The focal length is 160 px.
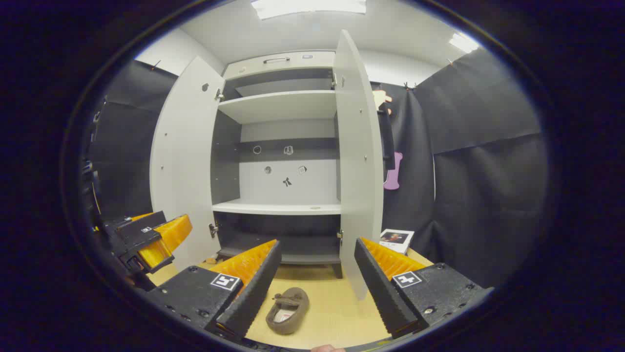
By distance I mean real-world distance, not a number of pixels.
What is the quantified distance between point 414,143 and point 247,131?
1.086 m

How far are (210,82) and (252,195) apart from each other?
0.638m

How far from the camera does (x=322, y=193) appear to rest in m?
0.749

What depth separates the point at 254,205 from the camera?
560 millimetres

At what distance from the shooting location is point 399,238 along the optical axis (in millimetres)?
637

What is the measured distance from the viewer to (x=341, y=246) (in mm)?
456

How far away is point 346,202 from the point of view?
393 millimetres

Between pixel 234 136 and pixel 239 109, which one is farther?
pixel 234 136

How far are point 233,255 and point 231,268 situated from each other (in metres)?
0.513

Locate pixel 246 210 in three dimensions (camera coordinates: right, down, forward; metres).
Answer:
(-0.222, 0.114, 0.471)

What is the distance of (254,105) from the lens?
532 mm

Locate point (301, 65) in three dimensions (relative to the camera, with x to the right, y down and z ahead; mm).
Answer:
(-50, -512, 454)

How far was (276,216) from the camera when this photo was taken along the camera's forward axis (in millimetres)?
750

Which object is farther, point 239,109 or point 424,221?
point 424,221

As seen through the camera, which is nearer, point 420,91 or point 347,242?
point 347,242

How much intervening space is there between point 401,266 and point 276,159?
73.5 centimetres

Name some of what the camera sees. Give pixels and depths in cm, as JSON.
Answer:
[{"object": "small box", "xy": [396, 240], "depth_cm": 62.6}]

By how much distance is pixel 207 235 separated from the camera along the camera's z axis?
422 millimetres
